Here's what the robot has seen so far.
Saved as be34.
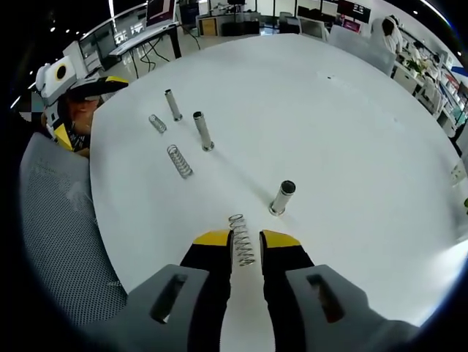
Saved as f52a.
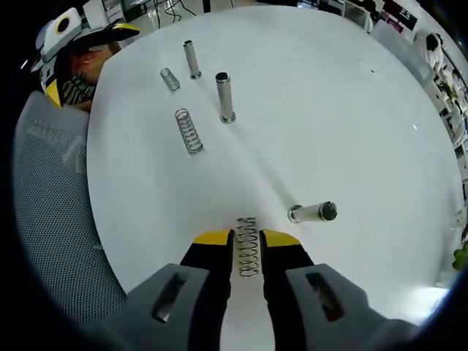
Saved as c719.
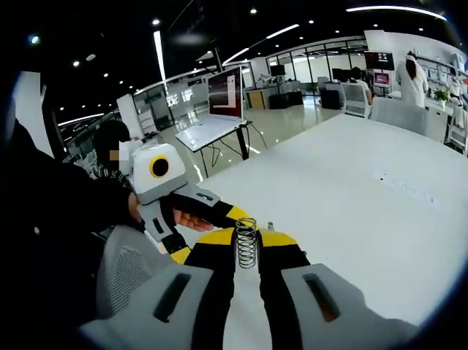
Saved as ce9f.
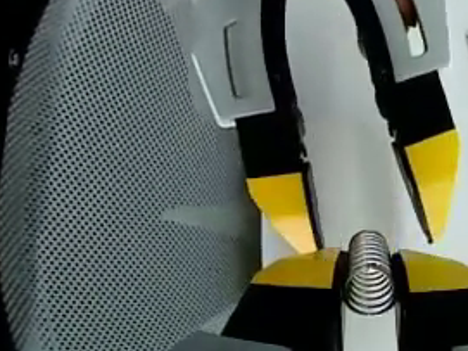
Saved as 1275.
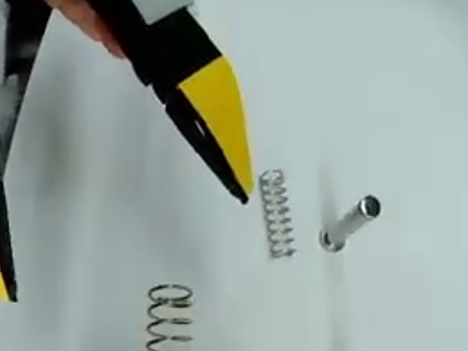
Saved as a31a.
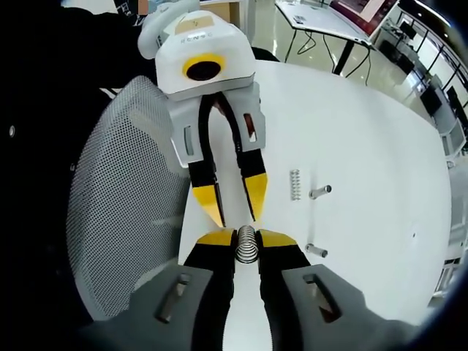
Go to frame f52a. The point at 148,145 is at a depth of 15.1 cm.
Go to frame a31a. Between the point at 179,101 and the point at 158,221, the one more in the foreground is the point at 179,101.
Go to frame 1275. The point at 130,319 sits 19.9 cm from the camera.
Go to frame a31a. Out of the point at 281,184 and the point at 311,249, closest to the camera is the point at 311,249.
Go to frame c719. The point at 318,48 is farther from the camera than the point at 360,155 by 282.5 cm.
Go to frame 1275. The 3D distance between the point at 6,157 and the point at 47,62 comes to 9.3 cm.
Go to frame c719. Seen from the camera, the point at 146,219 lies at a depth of 14.9 cm.
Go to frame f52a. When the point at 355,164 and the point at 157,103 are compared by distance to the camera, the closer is the point at 355,164.
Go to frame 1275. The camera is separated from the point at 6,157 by 24.4 cm.
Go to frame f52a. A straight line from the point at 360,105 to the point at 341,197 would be 16.6 cm long.
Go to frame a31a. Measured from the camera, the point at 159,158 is 23.0 cm away.
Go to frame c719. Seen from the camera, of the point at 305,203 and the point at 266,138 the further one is the point at 266,138.
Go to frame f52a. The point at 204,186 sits 13.5 cm from the camera.
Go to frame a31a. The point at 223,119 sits 31.7 cm from the camera.
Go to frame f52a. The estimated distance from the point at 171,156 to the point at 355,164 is 20.1 cm.
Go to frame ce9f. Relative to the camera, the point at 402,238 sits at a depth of 24.6 cm.
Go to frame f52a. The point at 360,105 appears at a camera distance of 17.9 cm.
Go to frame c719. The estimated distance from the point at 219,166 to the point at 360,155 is 186.7 cm.
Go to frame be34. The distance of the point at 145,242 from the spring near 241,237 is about 11.1 cm.
